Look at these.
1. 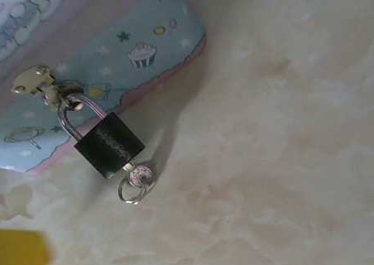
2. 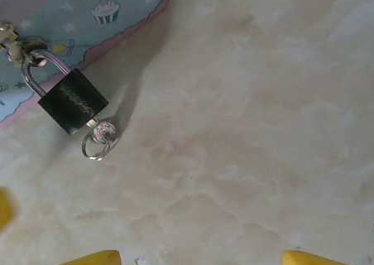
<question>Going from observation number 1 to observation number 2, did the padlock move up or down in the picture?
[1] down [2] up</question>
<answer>[2] up</answer>
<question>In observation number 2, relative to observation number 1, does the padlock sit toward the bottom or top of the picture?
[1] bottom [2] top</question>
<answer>[2] top</answer>
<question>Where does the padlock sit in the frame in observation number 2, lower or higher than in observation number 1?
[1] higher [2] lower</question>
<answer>[1] higher</answer>
